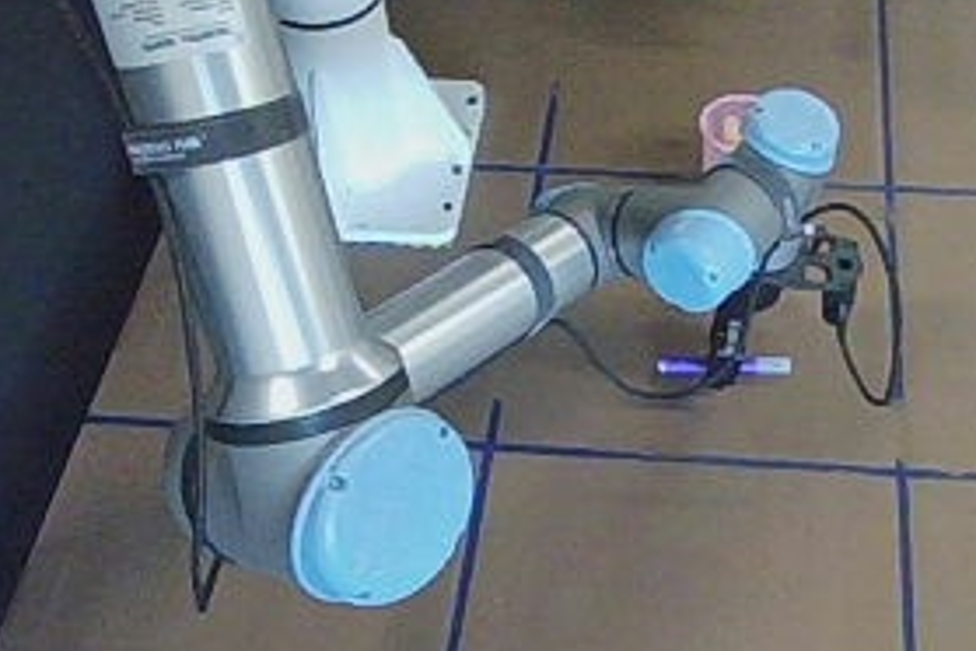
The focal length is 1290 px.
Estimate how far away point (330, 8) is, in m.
1.26
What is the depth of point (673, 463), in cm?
124.4
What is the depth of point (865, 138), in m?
1.51
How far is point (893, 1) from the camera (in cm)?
167.4
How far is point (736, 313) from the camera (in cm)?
117.5
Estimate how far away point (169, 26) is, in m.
0.62
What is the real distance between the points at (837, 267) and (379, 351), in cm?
54.5
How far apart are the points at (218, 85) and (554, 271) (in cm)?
39.7
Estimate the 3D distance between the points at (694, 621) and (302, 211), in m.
0.58
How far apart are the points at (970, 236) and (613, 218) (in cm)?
55.3
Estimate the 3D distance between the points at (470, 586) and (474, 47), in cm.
78.8
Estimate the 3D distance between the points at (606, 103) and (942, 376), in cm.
55.4
